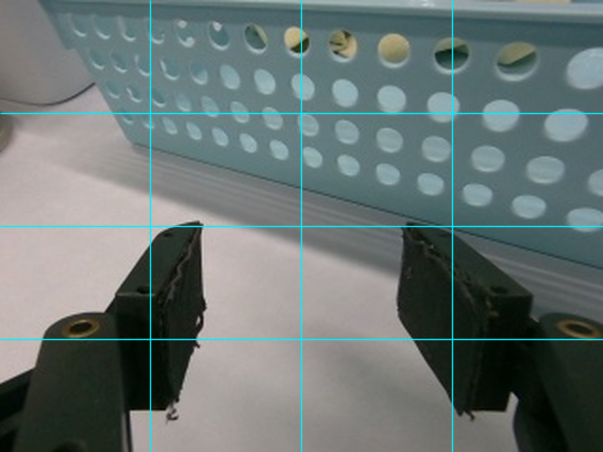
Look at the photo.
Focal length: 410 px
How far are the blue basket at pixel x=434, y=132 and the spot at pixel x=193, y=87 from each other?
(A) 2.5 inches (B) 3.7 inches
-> B
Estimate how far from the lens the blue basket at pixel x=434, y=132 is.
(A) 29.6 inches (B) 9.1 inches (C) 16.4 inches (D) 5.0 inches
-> D
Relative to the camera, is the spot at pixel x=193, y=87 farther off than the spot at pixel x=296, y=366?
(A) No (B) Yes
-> B
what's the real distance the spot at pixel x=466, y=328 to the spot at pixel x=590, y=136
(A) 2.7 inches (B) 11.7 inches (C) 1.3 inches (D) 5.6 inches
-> A
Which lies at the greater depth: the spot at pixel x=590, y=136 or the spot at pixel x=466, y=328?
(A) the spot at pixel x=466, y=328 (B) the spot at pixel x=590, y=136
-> B
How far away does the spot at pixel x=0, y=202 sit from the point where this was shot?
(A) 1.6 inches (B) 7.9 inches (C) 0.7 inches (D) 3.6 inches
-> B
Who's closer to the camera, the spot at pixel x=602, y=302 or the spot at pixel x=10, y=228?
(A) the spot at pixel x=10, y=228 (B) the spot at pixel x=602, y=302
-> B
